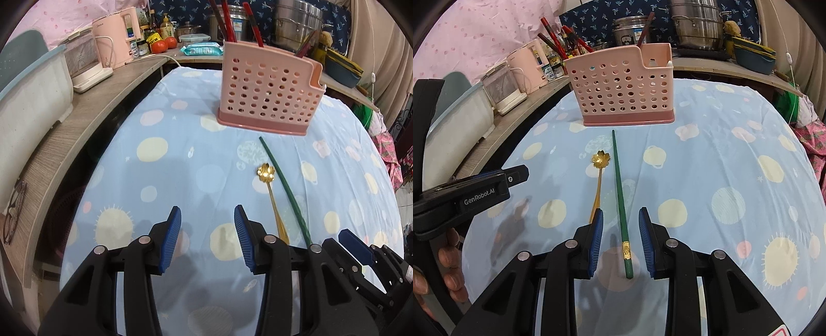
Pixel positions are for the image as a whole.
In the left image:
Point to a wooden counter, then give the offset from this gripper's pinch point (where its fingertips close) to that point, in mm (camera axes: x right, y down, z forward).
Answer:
(77,114), offset (-303, -161, 134)

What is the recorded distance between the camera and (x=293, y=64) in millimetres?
168

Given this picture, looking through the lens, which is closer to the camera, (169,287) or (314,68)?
(169,287)

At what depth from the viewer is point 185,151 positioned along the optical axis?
0.240 metres

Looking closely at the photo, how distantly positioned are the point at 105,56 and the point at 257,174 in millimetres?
645

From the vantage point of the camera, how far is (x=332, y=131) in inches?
11.32

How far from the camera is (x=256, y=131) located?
0.892 feet

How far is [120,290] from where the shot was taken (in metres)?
0.125

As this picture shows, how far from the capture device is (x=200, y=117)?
11.30 inches

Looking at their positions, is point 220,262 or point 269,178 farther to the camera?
point 269,178

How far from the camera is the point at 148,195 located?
0.199 m

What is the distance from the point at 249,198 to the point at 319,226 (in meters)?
0.114

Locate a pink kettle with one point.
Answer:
[116, 39]

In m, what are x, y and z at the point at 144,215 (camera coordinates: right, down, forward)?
(-0.079, 0.060, 0.183)

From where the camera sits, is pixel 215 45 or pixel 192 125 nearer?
pixel 192 125

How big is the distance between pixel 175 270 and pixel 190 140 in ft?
0.626

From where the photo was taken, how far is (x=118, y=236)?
0.164 m

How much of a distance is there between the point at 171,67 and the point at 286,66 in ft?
1.761

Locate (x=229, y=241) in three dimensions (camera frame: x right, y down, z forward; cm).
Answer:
(2.6, 8.5, 16.7)
